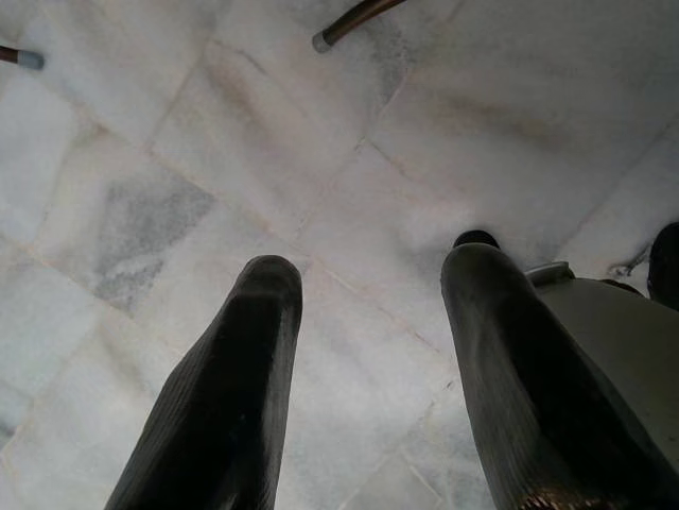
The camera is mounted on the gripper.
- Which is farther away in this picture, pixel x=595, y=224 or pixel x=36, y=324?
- Pixel x=36, y=324
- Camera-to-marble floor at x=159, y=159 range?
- 67.4 cm
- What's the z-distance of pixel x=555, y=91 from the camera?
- 58.4 cm
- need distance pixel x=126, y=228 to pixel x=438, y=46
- 55.7 cm
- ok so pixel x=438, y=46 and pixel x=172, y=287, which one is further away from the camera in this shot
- Pixel x=172, y=287
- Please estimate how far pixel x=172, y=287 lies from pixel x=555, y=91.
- 64.5 cm
